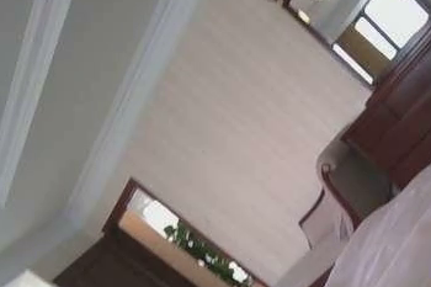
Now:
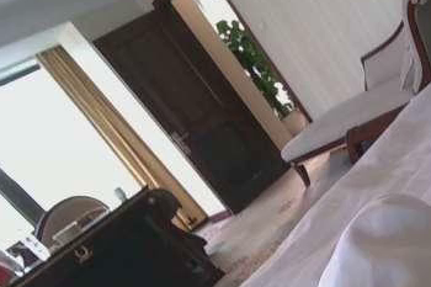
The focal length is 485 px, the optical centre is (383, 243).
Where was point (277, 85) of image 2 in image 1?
[232, 265]
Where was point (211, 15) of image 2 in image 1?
[157, 224]
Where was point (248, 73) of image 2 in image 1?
[201, 263]
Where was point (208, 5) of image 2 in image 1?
[153, 216]
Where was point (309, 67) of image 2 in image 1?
[255, 243]
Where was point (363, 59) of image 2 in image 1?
[301, 223]
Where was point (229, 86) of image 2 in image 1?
[187, 281]
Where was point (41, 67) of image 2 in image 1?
out of view
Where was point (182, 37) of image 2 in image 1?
[135, 251]
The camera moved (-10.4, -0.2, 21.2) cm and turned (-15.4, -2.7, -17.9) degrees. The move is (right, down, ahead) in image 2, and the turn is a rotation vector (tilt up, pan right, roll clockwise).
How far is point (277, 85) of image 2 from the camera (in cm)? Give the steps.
Match in image 1: (232, 265)
Lens distortion: small
With the camera's turn undone = (232, 265) rotated by (15.4, 2.7, 17.9) degrees = (273, 90)
Disparity in y = 90 − 85 = 5 px, too small to triangulate
Depth by eye ≈ 527.9 cm
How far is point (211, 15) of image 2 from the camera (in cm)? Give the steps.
Match in image 1: (157, 224)
Lens distortion: small
With the camera's turn undone = (157, 224) rotated by (15.4, 2.7, 17.9) degrees = (208, 22)
Disparity in y = 22 − 15 = 7 px, too small to triangulate
Depth by eye ≈ 450.0 cm
